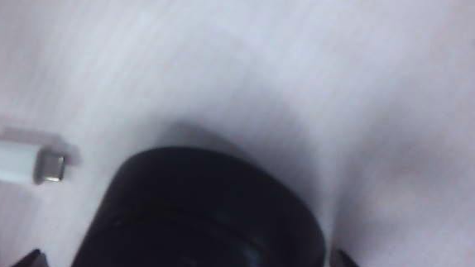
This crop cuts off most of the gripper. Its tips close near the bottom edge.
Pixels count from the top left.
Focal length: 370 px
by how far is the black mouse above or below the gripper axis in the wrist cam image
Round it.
0.02 meters up

